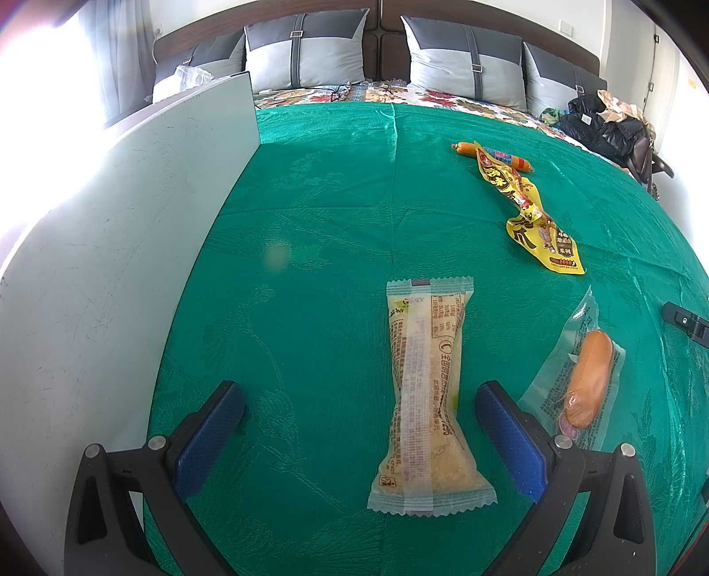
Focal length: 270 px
the small orange sausage stick at [496, 155] z-depth: 9 inches
depth gap the spot at [331, 381] vs the long pale cake packet at [426, 399]: 1 inch
camera depth of the green cloth at [319, 213]: 7 inches
viewer distance to the white panel at [133, 213]: 4 inches
farther target (the spot at [333, 135], the crumpled yellow snack pouch at [532, 208]): The spot at [333, 135]
